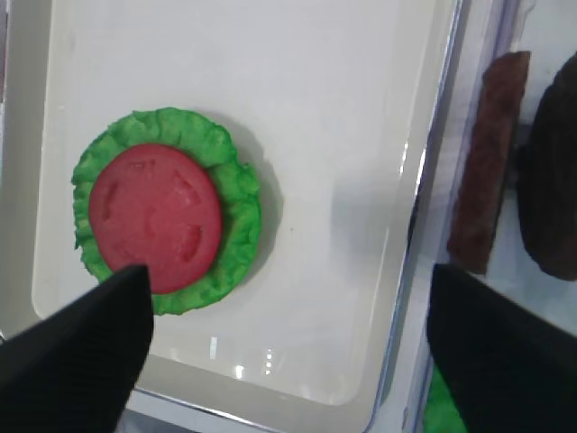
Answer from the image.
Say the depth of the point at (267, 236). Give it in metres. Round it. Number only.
0.26
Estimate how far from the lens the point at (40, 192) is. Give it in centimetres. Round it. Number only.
30
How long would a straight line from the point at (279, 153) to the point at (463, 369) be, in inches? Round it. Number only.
7
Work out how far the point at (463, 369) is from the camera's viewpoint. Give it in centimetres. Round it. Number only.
10
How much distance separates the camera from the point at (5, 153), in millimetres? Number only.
276
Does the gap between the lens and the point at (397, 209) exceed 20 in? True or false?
false
